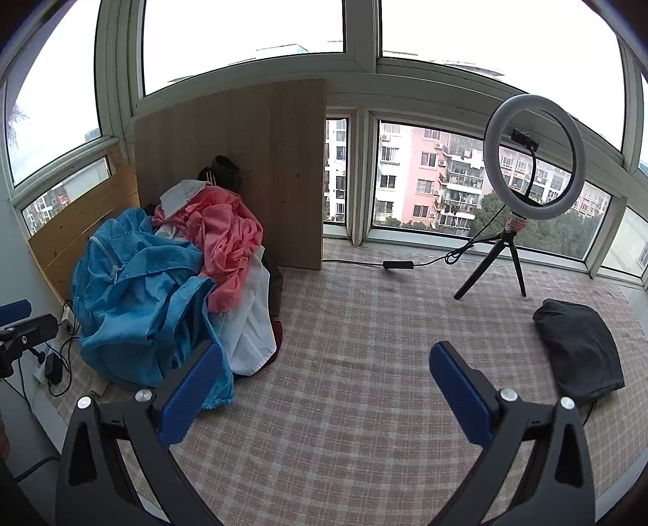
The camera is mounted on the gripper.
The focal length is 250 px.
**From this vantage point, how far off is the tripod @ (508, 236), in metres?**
0.404 m

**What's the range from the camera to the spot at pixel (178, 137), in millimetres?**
431 mm

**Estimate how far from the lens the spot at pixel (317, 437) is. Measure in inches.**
11.9 in

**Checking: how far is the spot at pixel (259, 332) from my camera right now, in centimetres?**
38.8 cm

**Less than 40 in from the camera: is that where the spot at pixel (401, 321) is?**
Yep

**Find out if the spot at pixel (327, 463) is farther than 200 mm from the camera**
Yep

